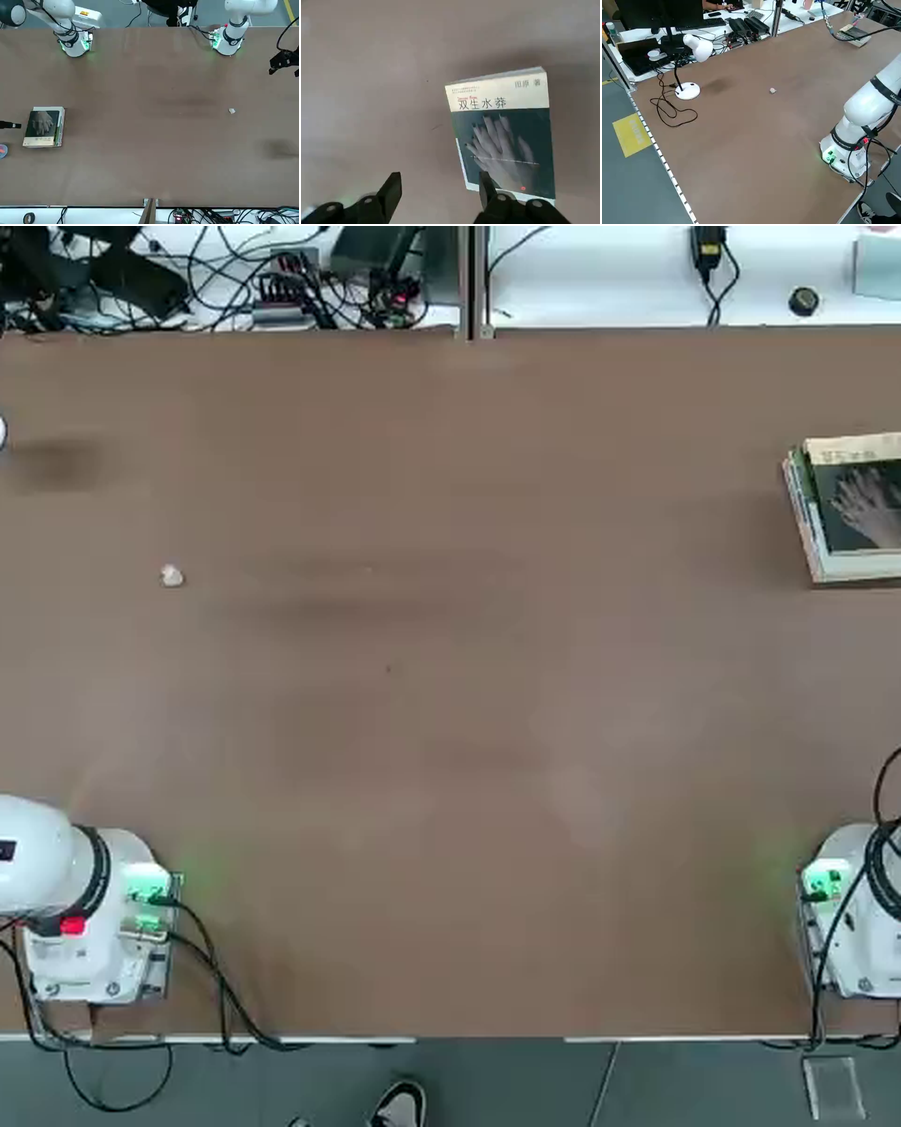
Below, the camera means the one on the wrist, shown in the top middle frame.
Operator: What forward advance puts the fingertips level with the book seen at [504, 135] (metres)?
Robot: 0.152
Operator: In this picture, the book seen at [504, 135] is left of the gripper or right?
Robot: right
